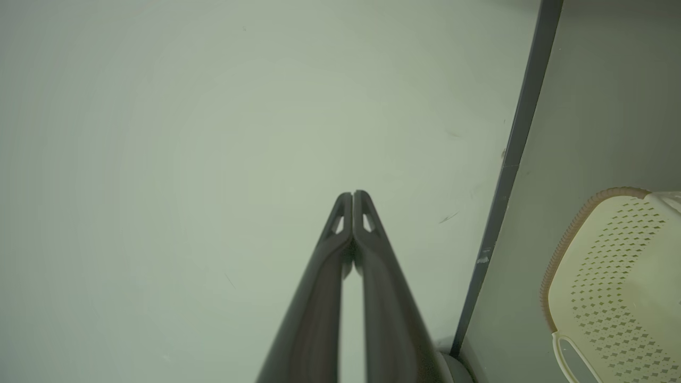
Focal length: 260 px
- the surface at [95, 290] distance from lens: 28.2 in
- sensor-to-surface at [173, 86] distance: 18.3 in
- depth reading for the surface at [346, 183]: 24.9 in
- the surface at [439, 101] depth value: 21.3 in
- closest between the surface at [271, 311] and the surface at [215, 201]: the surface at [215, 201]
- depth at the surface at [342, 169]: 24.0 in
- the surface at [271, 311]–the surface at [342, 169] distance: 22.7 in
